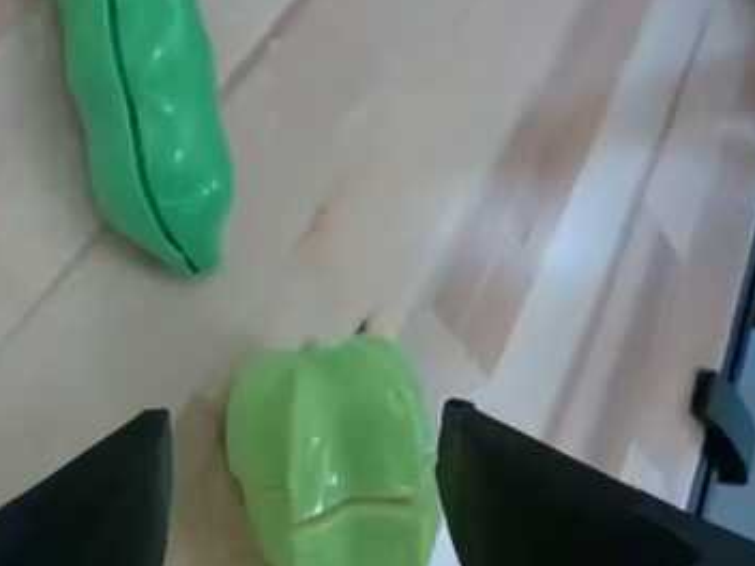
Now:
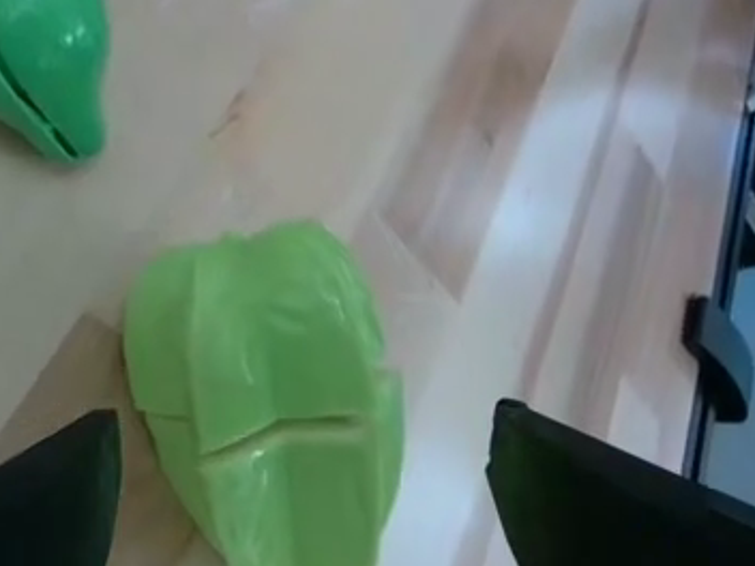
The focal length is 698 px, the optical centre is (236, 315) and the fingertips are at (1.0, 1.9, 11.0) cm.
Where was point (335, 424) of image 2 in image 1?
[393, 504]
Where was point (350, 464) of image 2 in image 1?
[403, 534]
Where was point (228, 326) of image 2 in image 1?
[318, 426]
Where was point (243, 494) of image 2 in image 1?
[320, 552]
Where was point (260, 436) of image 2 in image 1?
[336, 509]
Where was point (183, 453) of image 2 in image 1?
[274, 515]
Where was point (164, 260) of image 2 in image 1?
[264, 361]
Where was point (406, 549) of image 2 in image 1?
out of view
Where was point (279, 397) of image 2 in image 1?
[352, 480]
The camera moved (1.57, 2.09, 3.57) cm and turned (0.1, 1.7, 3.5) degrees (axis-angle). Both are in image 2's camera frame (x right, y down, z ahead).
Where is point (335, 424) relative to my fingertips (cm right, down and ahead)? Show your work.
Same point in image 1: (393, 504)
Lens distortion: small
Without the rotation = (393, 504) rotated by (-0.1, -1.7, -3.5) degrees = (383, 495)
Shift in y = 495 − 424 = 71 px
Pixels from centre = 495 − 315 = 180 px
Depth = (focal length × move down − pixels from centre × move ahead) ÷ shift = (698 × 2.09 − 180 × 3.57) ÷ 71 = (1458.82 − 642.6) ÷ 71 = 816.22 ÷ 71 = 11.5 cm
Right of the camera = (x − centre x) × depth ÷ focal length = (335 − 236) × 11.5 ÷ 698 = 1.6 cm
Down from the camera = (y − centre y) × depth ÷ focal length = (424 − 315) × 11.5 ÷ 698 = 1.8 cm
Offset = (right, down, depth) − fingertips = (1.6, 1.8, 11.5) − (1.0, 1.9, 11.0) = (0.6, -0.1, 0.5) cm
Would the fingertips close on that exact spot? maybe
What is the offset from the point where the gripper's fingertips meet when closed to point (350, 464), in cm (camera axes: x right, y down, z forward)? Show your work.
Same point in image 1: (403, 534)
Lens distortion: small
Without the rotation = (403, 534) rotated by (-0.1, -1.7, -3.5) degrees = (394, 524)
Shift in y = 524 − 464 = 60 px
Pixels from centre = 524 − 315 = 209 px
Depth = (focal length × move down − pixels from centre × move ahead) ÷ shift = (698 × 2.09 − 209 × 3.57) ÷ 60 = (1458.82 − 746.13) ÷ 60 = 712.69 ÷ 60 = 11.9 cm
Right of the camera = (x − centre x) × depth ÷ focal length = (350 − 236) × 11.9 ÷ 698 = 1.9 cm
Down from the camera = (y − centre y) × depth ÷ focal length = (464 − 315) × 11.9 ÷ 698 = 2.5 cm
Offset = (right, down, depth) − fingertips = (1.9, 2.5, 11.9) − (1.0, 1.9, 11.0) = (0.9, 0.6, 0.9) cm
Would the fingertips close on that exact spot? maybe
